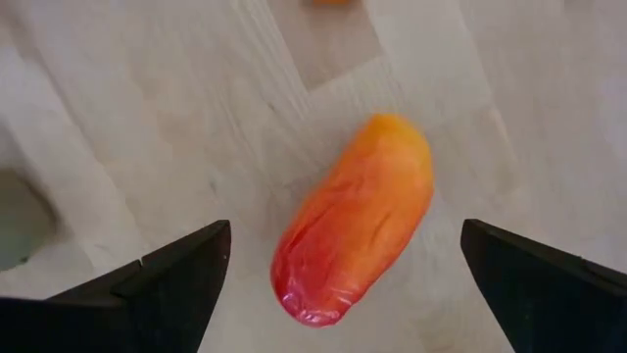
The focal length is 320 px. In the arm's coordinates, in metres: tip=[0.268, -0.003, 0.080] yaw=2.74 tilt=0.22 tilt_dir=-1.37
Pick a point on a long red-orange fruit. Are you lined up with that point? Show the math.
Long red-orange fruit: pixel (356, 218)
Going straight down, the gripper lands at: (348, 204)
Gap right in the image: about 0.004 m
Gap up in the image: about -0.006 m
Image right, in the arm's axes = (cos(yaw), sin(yaw)) = (cos(2.74), sin(2.74)) = (-0.920, 0.391)
Image up, in the arm's axes = (-sin(yaw), cos(yaw)) = (-0.391, -0.920)
Move = gap right * image right + gap up * image up = 0.004 * (-0.920, 0.391) + (-0.006) * (-0.391, -0.920) = (-0.001, 0.007) m
New position = tip + move = (0.268, -0.003) + (-0.001, 0.007) = (0.267, 0.004) m
Distance to move = sqrt((-0.001)^2 + 0.007^2) = 0.007 m
Lined up (within 0.02 m)? 0.007 < 0.02, so yes
